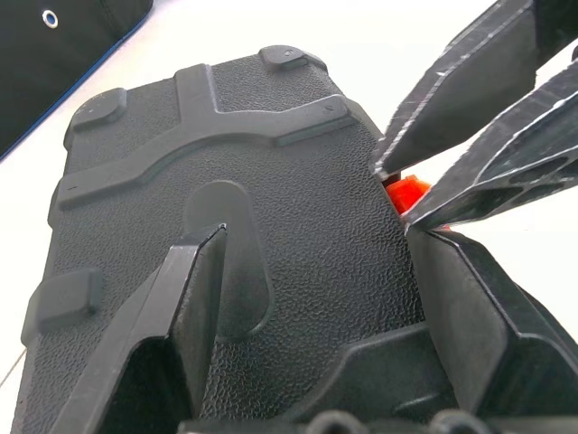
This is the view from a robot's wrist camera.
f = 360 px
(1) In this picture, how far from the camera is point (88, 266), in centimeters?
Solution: 12
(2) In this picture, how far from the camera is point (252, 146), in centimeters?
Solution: 15
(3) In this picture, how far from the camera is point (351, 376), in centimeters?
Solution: 9
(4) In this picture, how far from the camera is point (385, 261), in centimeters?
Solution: 10
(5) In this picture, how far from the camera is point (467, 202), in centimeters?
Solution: 7
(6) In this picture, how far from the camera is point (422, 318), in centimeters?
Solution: 9
